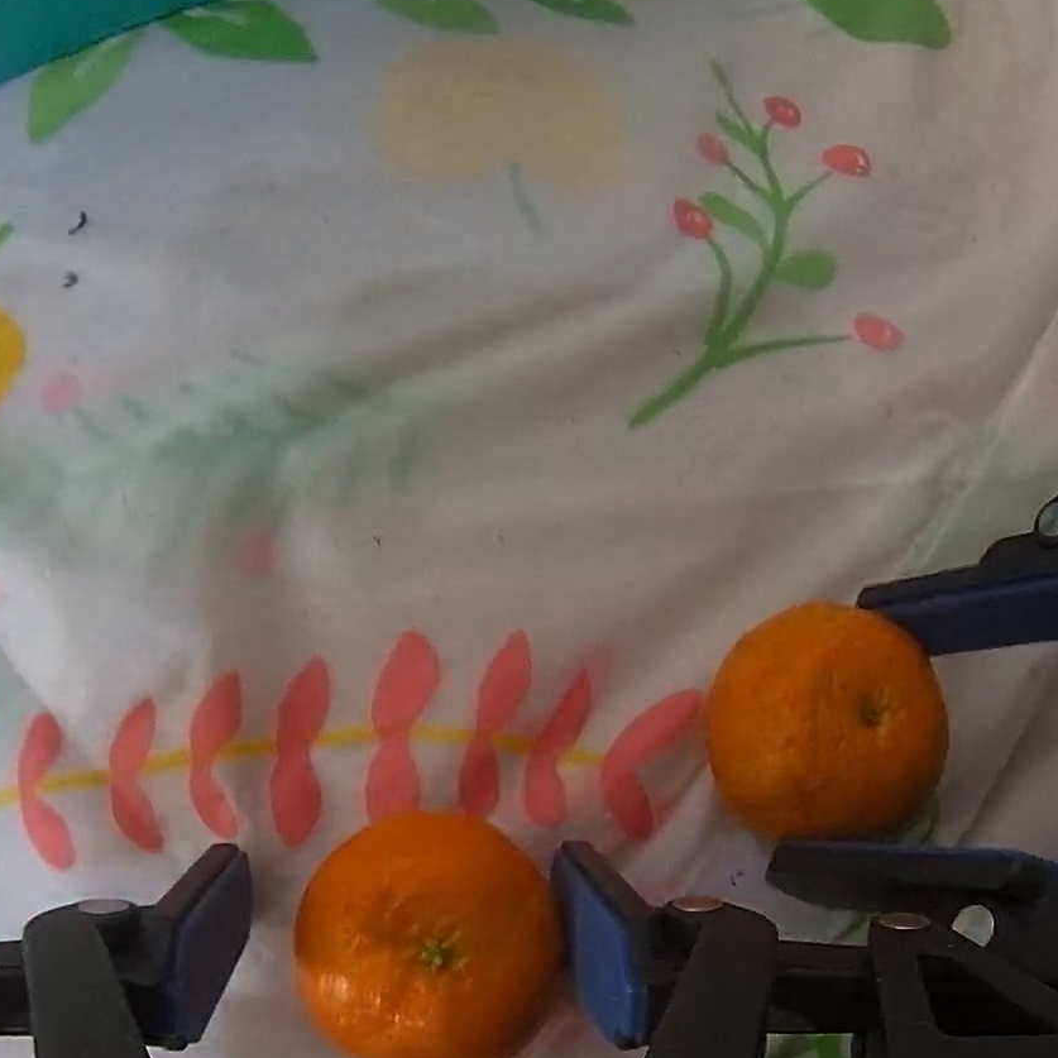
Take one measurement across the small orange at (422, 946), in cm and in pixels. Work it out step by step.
Actual size: about 4.0 cm
Endpoints: (295, 946), (560, 946)
Apparent size = 560 - 295 = 265 px
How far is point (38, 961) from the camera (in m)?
0.093
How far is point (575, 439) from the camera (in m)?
0.184
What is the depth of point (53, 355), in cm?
18.8
